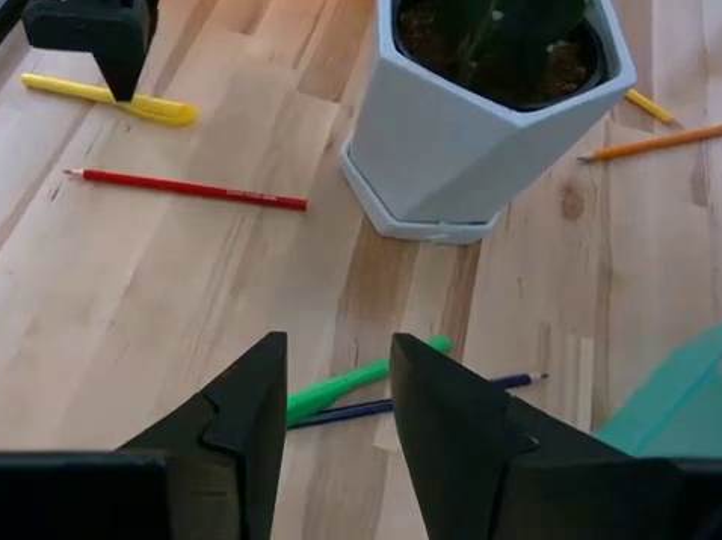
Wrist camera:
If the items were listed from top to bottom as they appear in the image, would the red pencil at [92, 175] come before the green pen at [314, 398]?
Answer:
yes
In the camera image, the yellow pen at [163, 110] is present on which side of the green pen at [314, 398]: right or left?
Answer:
left
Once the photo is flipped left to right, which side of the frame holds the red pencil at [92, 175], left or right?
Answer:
right
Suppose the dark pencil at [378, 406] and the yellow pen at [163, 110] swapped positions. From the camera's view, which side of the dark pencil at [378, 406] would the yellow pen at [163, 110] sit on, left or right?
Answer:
right
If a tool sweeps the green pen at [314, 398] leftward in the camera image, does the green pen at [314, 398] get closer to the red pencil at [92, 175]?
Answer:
yes
